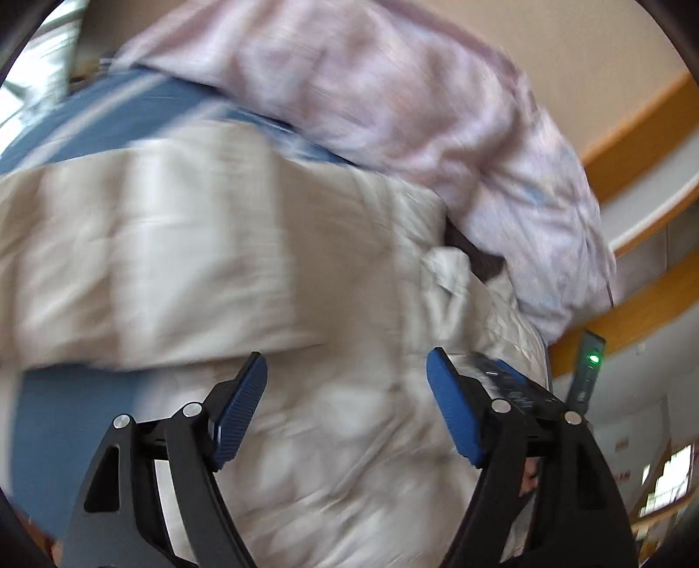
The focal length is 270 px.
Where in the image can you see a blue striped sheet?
[48, 420]

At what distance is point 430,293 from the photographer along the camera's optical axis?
0.28 m

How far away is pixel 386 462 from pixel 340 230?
192mm

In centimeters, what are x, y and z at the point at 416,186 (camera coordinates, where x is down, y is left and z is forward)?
(-12.8, -8.9, 33.1)

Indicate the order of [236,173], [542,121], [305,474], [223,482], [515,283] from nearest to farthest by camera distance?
[223,482] → [305,474] → [236,173] → [542,121] → [515,283]

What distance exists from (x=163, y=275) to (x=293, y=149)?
249mm

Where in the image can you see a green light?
(594, 359)

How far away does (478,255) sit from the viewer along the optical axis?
408 millimetres

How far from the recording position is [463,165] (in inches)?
13.39

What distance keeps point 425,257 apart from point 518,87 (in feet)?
1.11

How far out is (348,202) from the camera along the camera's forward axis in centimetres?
26.3

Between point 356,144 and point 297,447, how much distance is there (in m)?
0.34

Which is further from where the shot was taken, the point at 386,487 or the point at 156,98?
the point at 156,98

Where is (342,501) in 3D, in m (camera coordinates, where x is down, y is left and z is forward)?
(0.129, 0.003, 0.119)

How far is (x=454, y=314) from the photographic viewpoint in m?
0.26

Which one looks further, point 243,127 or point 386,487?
point 243,127

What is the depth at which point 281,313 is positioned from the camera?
0.470ft

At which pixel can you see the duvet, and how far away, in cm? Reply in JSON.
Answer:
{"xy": [393, 101], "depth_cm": 27.9}

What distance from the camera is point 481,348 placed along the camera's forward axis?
305 millimetres

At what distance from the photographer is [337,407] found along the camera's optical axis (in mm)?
160

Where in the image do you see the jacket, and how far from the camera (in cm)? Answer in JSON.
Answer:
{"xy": [184, 245], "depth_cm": 12.4}
